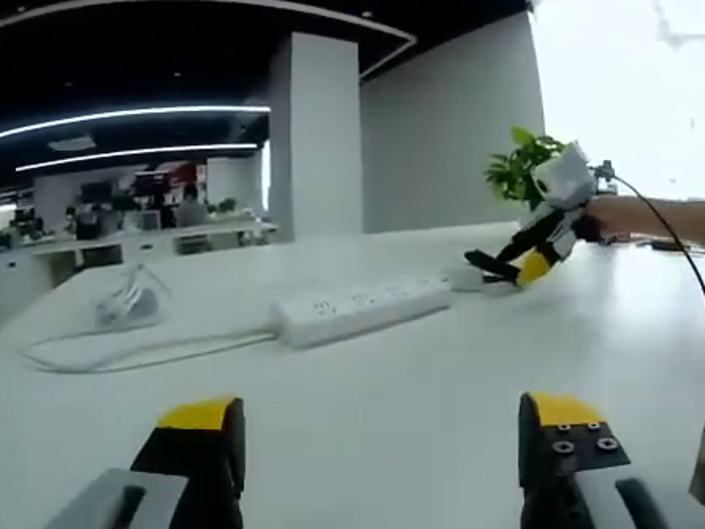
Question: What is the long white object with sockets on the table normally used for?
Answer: Powering several electrical devices

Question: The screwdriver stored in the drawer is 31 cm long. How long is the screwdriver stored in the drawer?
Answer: 31 cm

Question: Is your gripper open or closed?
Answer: Your gripper is open, with its two fingers spread apart.

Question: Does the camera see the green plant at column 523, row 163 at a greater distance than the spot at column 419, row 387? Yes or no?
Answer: yes

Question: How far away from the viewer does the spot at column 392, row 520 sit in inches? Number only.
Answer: 4.5

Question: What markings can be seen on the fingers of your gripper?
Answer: The black fingers have yellow patches on their tips.

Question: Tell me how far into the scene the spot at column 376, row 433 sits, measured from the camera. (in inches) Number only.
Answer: 7.1

